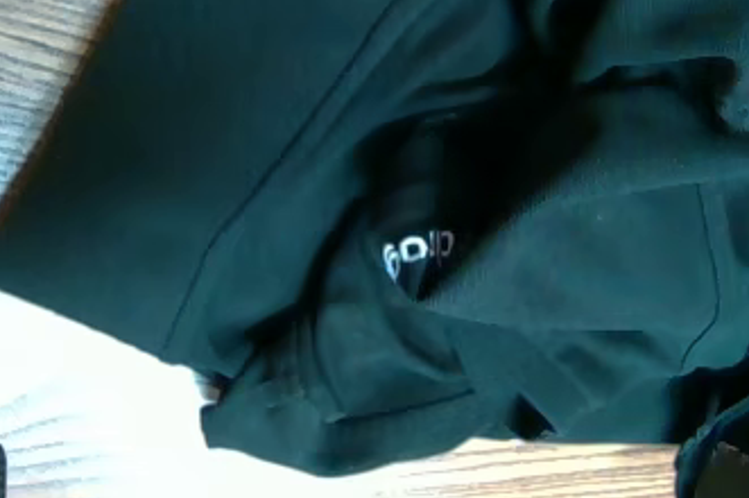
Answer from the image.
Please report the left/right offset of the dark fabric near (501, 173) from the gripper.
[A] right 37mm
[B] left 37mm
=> [A] right 37mm
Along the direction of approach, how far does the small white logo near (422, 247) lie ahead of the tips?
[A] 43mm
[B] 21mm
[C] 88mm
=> [C] 88mm
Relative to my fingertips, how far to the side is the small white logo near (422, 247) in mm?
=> right 17mm
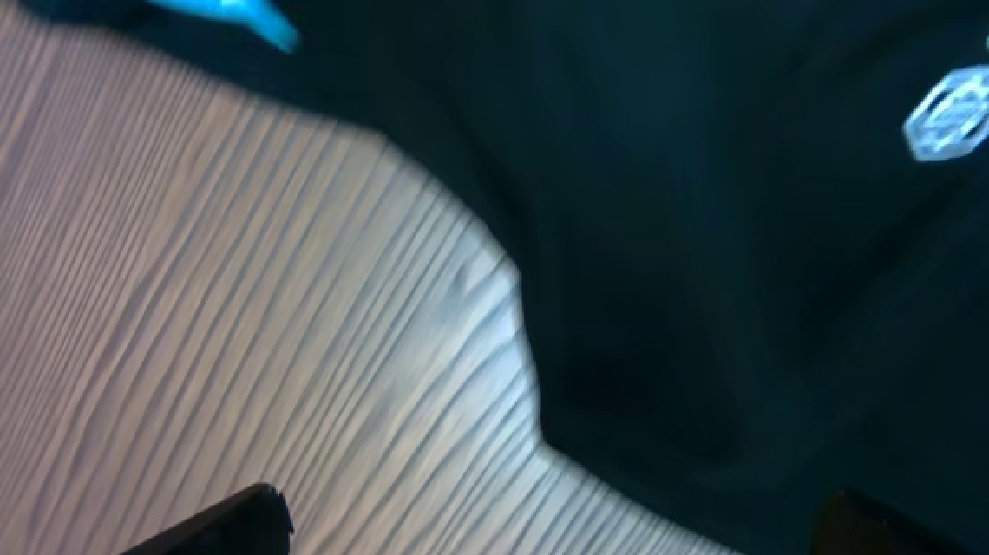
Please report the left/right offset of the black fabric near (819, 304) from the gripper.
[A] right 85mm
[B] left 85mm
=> [A] right 85mm
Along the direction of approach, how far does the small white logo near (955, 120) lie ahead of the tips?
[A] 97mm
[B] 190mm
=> [A] 97mm
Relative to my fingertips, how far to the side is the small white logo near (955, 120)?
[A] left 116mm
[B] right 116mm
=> [B] right 116mm
